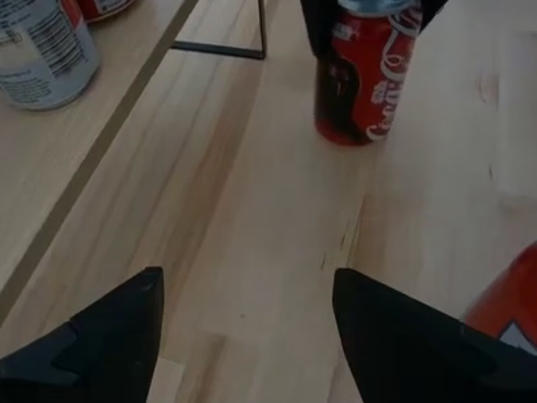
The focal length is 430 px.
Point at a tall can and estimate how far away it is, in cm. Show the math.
Pixel: (362, 71)
Edge pixels: (333, 46), (407, 68)
Size in the image = √((407 - 333)² + (68 - 46)²) = 77 px
True size ≈ 5.4 cm
Distance from the camera = focal length · true size / size in the image = 430 · 5.4 / 77 = 30.2 cm
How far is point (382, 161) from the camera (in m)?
0.349
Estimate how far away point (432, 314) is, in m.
0.079
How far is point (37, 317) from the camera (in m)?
0.324
